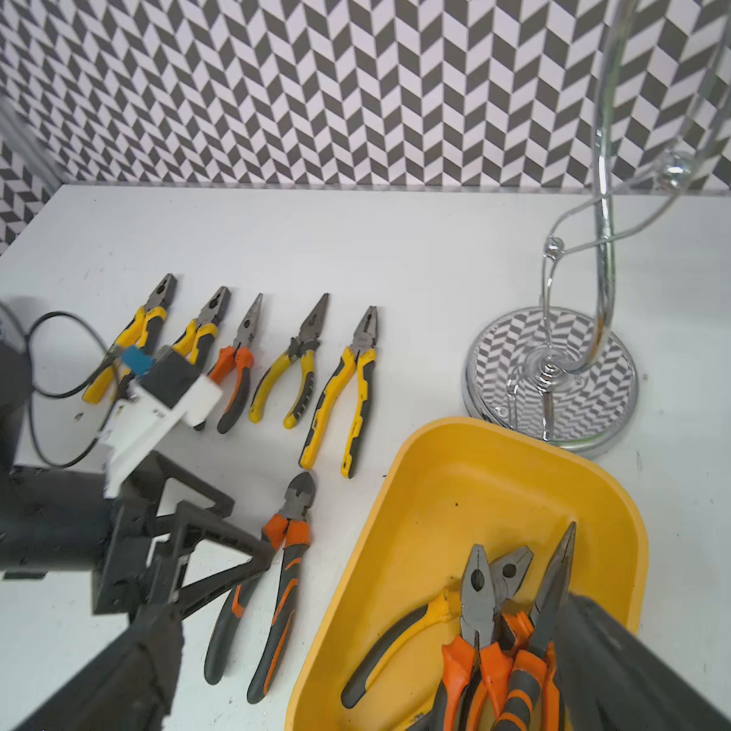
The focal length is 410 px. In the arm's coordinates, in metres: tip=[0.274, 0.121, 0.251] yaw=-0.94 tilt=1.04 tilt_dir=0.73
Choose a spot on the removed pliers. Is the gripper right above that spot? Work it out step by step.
Removed pliers: at (301, 351)
Spot straight below the gripper: (396, 646)
Error right in the picture ≈ -0.083 m
Error up in the picture ≈ 0.248 m
Picture right, in the arm's axes = (cos(yaw), sin(yaw)) = (cos(-0.94), sin(-0.94)) = (0.590, -0.808)
Picture up, in the arm's axes = (-sin(yaw), cos(yaw)) = (0.808, 0.590)
Move = error right * picture right + error up * picture up = -0.083 * (0.590, -0.808) + 0.248 * (0.808, 0.590) = (0.151, 0.213) m
New position = tip + move = (0.274, 0.121) + (0.151, 0.213) = (0.425, 0.334) m
Distance to move = sqrt(0.151^2 + 0.213^2) = 0.261 m
Lined up (within 0.02 m)? 0.261 >= 0.02, so no
